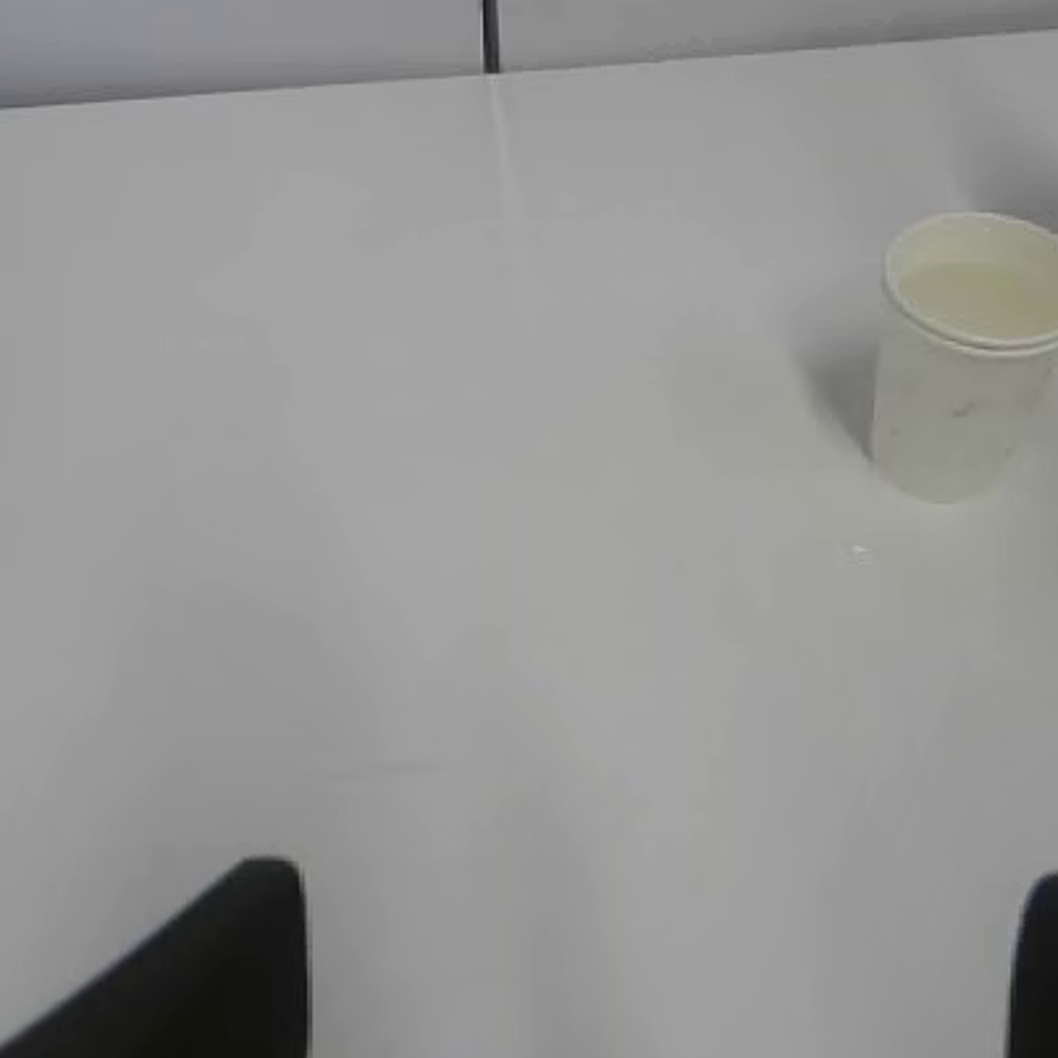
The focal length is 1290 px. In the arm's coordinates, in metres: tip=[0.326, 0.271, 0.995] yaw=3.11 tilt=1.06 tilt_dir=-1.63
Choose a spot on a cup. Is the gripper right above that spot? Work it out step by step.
Cup: pixel (970, 358)
Spot straight below the gripper: below the image
Gap right in the image ≈ 0.107 m
Gap up in the image ≈ 0.275 m
Image right, in the arm's axes = (cos(yaw), sin(yaw)) = (cos(3.11), sin(3.11)) = (-1.000, 0.032)
Image up, in the arm's axes = (-sin(yaw), cos(yaw)) = (-0.032, -1.000)
Move = gap right × image right + gap up × image up = 0.107 × (-1.000, 0.032) + 0.275 × (-0.032, -1.000) = (-0.116, -0.272) m
Goal = tip + move = (0.326, 0.271) + (-0.116, -0.272) = (0.210, -0.001) m
Distance to move = √((-0.116)² + (-0.272)²) = 0.296 m
Lined up (within 0.02 m)? 0.296 ≥ 0.02, so no
